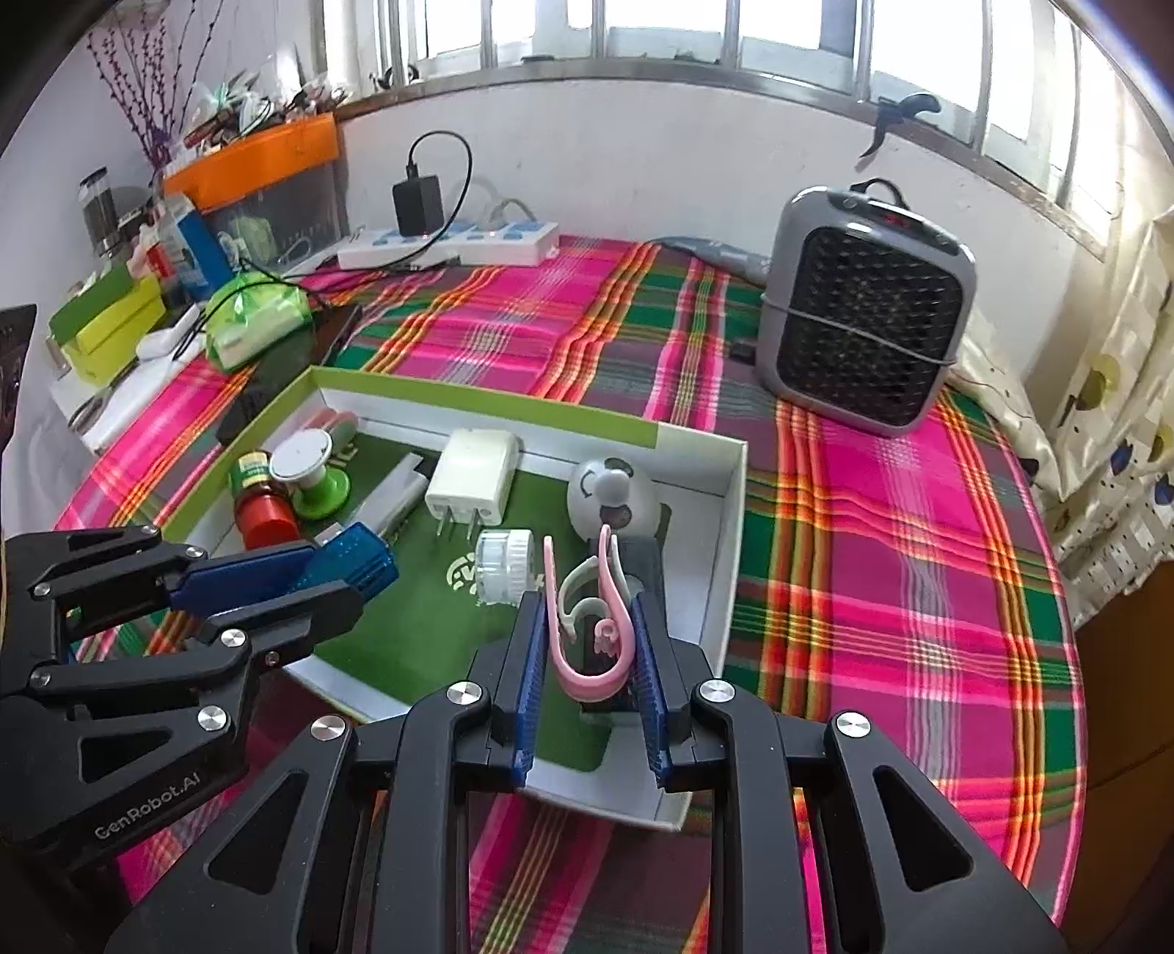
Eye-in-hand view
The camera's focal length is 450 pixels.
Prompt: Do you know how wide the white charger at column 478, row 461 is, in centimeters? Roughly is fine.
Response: My estimate is 3 centimeters.

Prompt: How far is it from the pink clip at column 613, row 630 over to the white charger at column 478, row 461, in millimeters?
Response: It's about 105 millimeters.

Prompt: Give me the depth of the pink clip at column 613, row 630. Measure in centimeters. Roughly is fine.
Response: I'd estimate 11 centimeters.

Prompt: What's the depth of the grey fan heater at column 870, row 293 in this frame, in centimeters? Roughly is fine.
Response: The depth is 18 centimeters.

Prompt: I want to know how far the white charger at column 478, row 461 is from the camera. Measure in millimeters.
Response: Depth: 188 millimeters.

